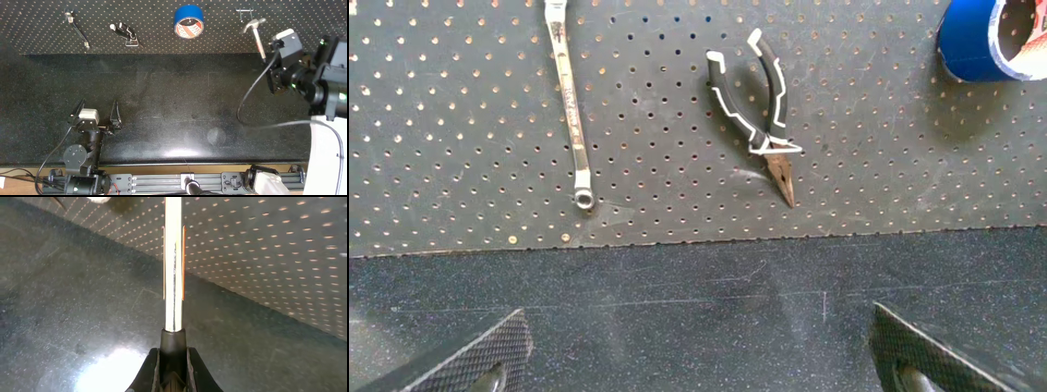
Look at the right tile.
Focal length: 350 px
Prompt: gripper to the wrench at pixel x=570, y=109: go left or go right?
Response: Left

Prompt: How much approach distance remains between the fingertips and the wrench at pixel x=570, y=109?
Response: About 22.4 cm

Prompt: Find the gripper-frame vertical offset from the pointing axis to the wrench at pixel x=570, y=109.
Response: Up: 0.7 cm

